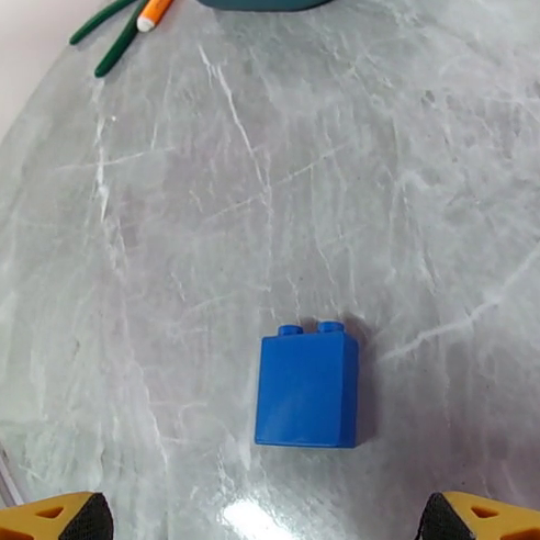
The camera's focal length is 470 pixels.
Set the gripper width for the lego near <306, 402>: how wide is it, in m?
Probably around 0.033 m.
